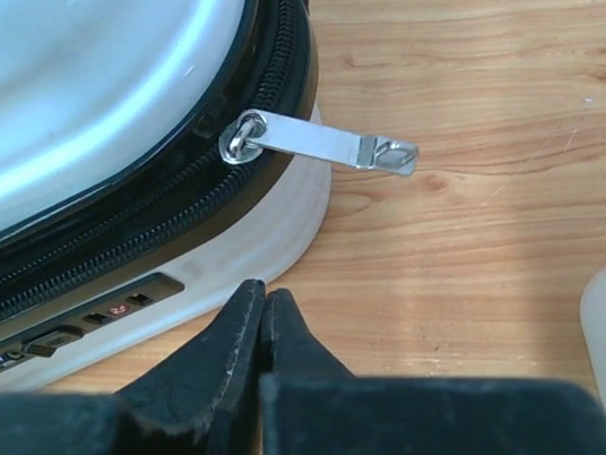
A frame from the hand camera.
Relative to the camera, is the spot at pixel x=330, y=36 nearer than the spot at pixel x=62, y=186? Nope.
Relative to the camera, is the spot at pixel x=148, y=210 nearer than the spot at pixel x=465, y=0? Yep.
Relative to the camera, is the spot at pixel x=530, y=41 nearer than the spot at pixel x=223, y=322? Nope.
